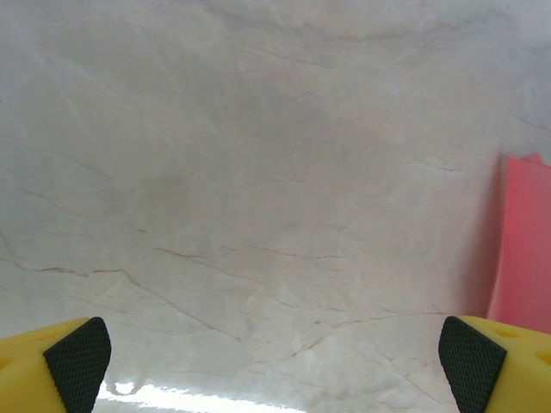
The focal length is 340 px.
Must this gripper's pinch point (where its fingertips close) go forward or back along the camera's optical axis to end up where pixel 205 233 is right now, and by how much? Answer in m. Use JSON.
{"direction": "forward", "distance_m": 0.052}

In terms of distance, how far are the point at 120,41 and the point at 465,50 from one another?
18.2 centimetres

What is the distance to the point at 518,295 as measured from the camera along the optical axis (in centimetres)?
20.6

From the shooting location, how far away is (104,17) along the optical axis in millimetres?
131

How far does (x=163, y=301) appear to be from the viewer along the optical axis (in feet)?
0.457

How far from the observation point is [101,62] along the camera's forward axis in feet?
0.429

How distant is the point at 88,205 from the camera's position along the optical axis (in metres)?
0.130

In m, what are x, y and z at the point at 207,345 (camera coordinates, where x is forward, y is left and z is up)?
(0.145, 0.027, -0.060)

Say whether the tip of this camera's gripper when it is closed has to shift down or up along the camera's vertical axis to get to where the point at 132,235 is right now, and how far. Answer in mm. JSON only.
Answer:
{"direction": "up", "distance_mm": 24}

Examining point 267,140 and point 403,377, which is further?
point 403,377

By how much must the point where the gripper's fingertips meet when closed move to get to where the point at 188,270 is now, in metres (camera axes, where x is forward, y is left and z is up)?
(0.050, 0.035, 0.009)

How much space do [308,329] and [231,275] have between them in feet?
0.154

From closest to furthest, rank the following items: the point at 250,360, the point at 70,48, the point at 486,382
the point at 486,382, the point at 70,48, the point at 250,360

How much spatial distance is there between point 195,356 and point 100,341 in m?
0.062

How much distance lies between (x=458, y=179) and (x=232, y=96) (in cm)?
13.4

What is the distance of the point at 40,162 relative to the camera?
12.5 cm

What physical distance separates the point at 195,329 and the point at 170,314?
0.013m

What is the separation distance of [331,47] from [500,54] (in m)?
0.115

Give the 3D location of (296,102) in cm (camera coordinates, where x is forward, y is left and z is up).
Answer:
(15.8, -1.2, 4.9)

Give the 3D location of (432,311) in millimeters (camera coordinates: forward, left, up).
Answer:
(186, -90, -57)

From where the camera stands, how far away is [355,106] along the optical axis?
168mm

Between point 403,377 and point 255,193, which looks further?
point 403,377

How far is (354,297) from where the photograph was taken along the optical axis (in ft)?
0.555

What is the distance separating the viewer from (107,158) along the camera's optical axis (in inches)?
5.19

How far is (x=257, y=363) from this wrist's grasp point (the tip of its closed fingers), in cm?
7.0

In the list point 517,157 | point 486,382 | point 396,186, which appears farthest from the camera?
point 517,157

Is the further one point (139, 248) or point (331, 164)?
point (331, 164)
